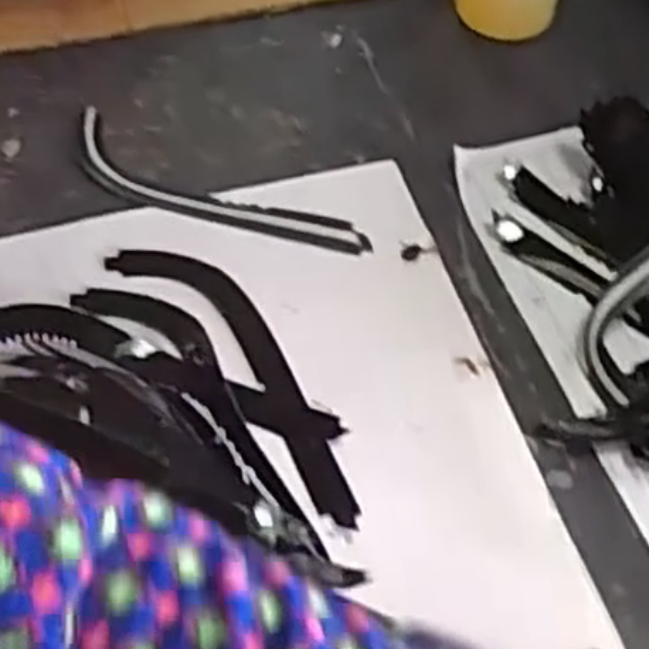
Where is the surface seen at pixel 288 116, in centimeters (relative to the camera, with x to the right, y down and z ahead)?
(-2.3, -13.1, 66.4)

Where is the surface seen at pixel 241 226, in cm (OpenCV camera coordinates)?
(-4.8, -5.7, 60.6)

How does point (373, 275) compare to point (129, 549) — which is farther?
point (373, 275)

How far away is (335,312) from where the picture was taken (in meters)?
0.57

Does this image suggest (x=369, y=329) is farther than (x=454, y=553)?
Yes

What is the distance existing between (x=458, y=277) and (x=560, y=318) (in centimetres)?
5.9

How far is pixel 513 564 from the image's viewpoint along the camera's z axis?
18.60 inches

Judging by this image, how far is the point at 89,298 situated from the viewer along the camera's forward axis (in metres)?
0.57

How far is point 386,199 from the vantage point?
0.61 m

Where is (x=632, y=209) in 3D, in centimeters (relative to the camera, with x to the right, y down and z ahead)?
(17.3, -6.5, 59.6)

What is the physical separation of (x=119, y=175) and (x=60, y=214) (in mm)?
47

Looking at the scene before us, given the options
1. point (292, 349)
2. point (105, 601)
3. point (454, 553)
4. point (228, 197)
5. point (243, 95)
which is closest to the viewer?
point (105, 601)

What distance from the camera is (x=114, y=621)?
0.874 feet

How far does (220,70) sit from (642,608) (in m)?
0.43

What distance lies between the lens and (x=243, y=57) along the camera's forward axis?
706 millimetres

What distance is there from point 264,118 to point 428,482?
0.28 metres

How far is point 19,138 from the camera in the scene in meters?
0.66

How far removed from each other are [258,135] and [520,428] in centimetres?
26.0

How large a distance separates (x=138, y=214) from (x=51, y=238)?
0.05 meters

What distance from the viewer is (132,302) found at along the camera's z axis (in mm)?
567

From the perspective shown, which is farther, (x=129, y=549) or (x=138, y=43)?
(x=138, y=43)

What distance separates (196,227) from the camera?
1.986 feet

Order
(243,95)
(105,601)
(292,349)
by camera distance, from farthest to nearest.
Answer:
(243,95), (292,349), (105,601)
